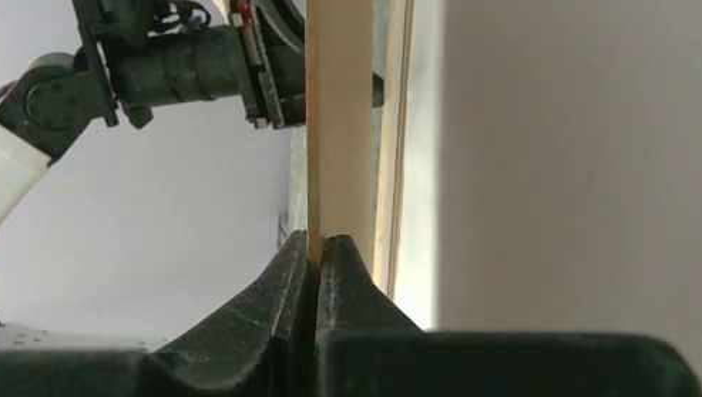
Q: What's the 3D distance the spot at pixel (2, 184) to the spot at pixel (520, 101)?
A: Around 379 mm, point to point.
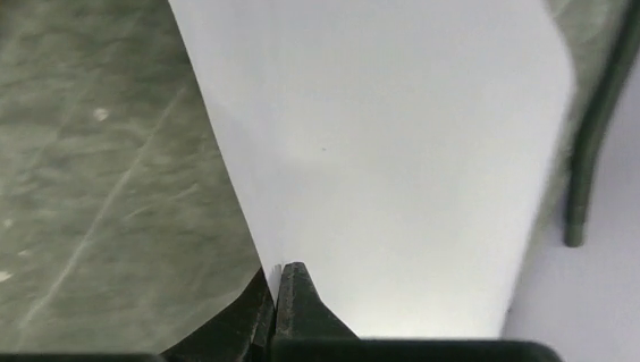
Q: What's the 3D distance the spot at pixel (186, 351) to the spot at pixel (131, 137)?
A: Around 197 mm, point to point.
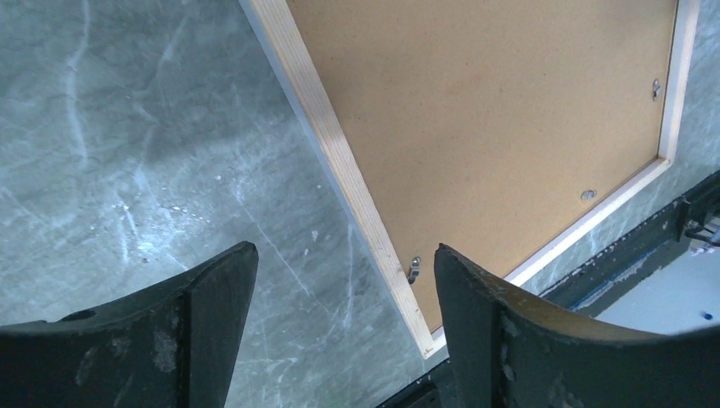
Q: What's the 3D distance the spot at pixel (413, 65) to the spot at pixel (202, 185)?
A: Around 137 mm, point to point.
